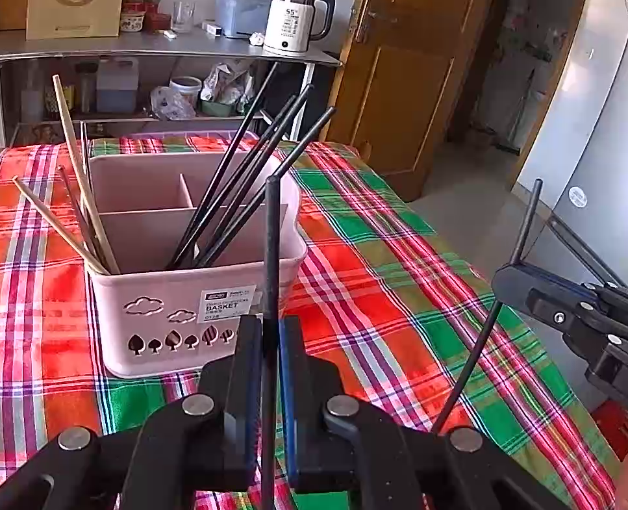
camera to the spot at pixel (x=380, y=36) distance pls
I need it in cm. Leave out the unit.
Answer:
129.7
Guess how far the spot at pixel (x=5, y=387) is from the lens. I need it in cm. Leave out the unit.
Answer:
22.3
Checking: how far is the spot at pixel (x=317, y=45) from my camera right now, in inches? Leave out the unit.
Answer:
52.4
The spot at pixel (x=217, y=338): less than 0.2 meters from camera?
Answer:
No.
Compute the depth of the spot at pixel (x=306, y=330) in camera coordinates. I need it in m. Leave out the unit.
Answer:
0.363
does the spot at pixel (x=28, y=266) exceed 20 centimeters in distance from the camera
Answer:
Yes.
